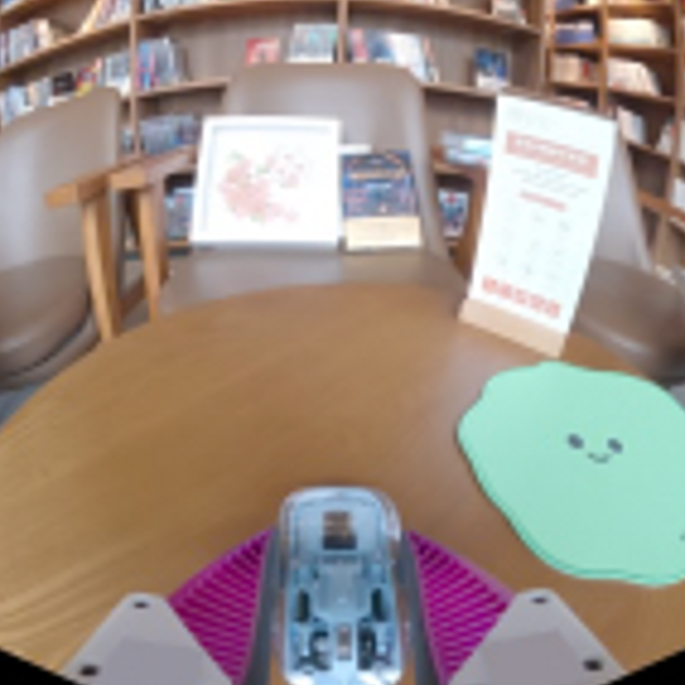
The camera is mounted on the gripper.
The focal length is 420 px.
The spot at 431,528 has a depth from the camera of 0.211 metres.
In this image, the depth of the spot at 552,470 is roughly 0.241 metres.
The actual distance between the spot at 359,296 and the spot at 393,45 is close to 1.567 metres.
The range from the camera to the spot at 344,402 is 0.296 metres.
